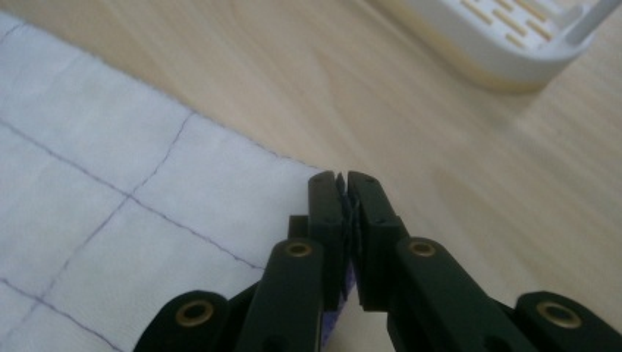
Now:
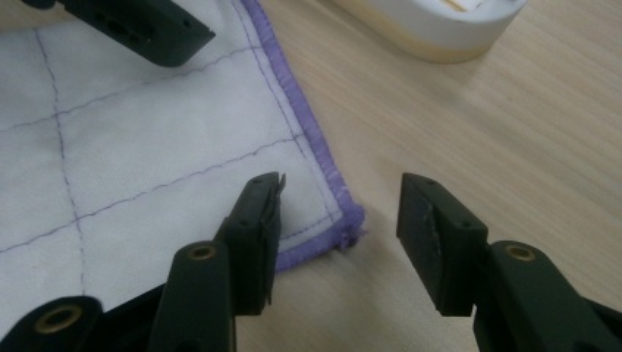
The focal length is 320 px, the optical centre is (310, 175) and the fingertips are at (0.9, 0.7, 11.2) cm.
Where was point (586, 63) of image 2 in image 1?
out of view
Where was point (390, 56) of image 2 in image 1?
[452, 80]
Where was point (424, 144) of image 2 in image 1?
[476, 162]
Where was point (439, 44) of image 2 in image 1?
[500, 75]
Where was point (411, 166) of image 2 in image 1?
[463, 180]
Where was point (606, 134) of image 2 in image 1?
out of view
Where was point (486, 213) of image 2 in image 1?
[526, 229]
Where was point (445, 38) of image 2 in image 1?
[506, 71]
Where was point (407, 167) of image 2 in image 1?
[459, 180]
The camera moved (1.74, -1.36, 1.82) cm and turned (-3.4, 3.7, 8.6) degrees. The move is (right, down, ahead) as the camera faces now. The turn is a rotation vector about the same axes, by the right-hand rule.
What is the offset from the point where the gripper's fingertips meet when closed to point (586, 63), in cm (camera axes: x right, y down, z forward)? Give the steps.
Match in image 1: out of view, so can't triangulate
Estimated depth ≈ 15.5 cm
Right of the camera ≈ 13.5 cm
Down from the camera ≈ -5.5 cm
Offset = (right, down, depth) - fingertips = (13.5, -5.5, 15.5) - (0.9, 0.7, 11.2) = (12.6, -6.2, 4.3) cm
Would the fingertips close on that exact spot? no
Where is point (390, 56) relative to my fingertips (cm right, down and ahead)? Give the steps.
Match in image 1: (452, 80)
Lens distortion: small
With the camera's turn undone = (452, 80) rotated by (3.4, -3.7, -8.6) degrees = (414, 43)
Shift in x = 414 - 390 = 24 px
Pixels from centre = 414 - 310 = 104 px
Depth = (focal length × move right - pixels from centre × move ahead) / shift = (320 × 1.74 - 104 × 1.82) / 24 = (556.8 - 189.28) / 24 = 367.52 / 24 = 15.3 cm
Right of the camera = (x - centre x) × depth / focal length = (390 - 310) × 15.3 / 320 = 3.8 cm
Down from the camera = (y - centre y) × depth / focal length = (56 - 175) × 15.3 / 320 = -5.7 cm
Offset = (right, down, depth) - fingertips = (3.8, -5.7, 15.3) - (0.9, 0.7, 11.2) = (2.9, -6.4, 4.1) cm
Would the fingertips close on that exact spot? no
